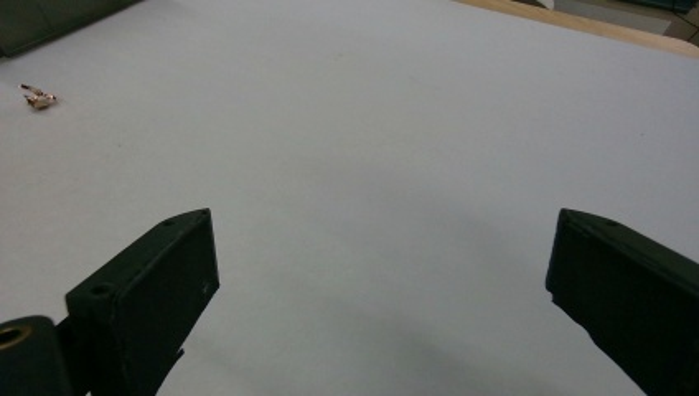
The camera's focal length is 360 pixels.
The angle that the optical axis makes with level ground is 50 degrees.
